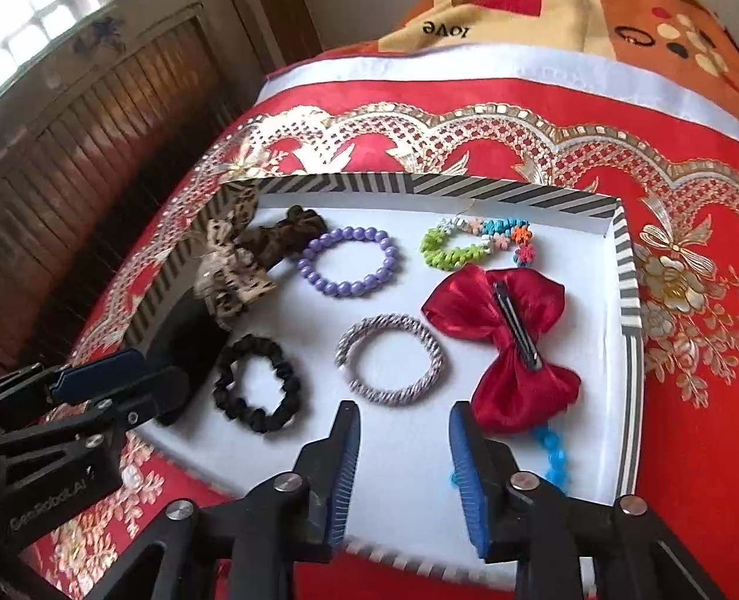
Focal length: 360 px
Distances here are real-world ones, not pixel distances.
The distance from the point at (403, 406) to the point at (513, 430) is 2.4 in.
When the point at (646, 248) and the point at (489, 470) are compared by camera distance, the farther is the point at (646, 248).
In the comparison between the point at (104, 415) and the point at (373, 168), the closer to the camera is the point at (104, 415).
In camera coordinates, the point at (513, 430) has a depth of 5.9 in.
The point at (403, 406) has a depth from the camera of 7.5 in.
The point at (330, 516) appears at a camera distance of 2.8 in.
